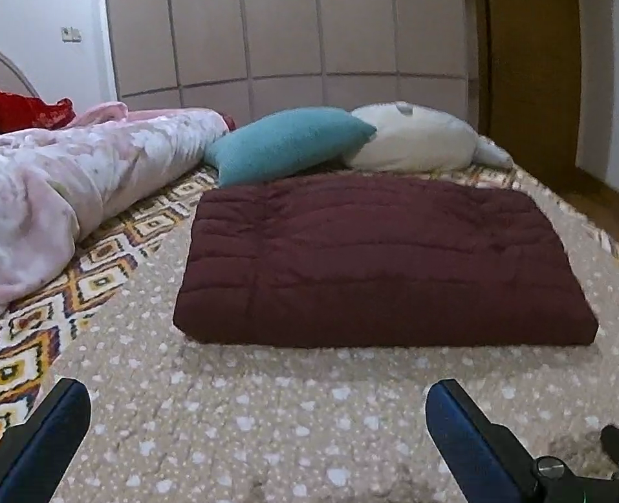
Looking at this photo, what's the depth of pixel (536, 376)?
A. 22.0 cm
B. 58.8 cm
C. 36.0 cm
C.
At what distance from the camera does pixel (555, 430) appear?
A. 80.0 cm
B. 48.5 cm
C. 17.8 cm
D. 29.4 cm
D.
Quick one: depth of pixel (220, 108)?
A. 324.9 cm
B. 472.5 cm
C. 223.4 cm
C.
